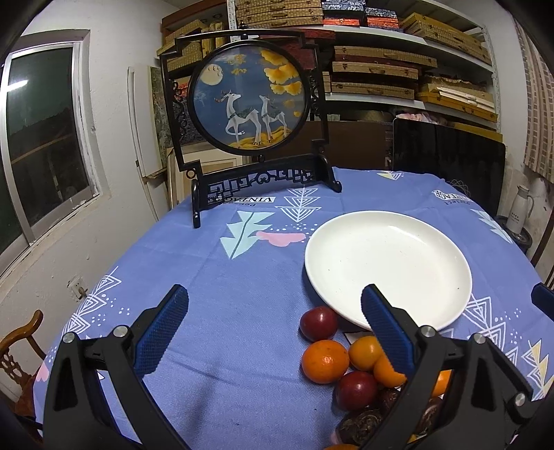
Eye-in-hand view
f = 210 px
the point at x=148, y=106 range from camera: 112.7 cm
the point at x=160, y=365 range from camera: 18.0 cm
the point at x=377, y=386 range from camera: 12.8 cm
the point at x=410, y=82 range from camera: 86.9 cm
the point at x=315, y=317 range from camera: 19.9 cm
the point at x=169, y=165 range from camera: 135.6 cm
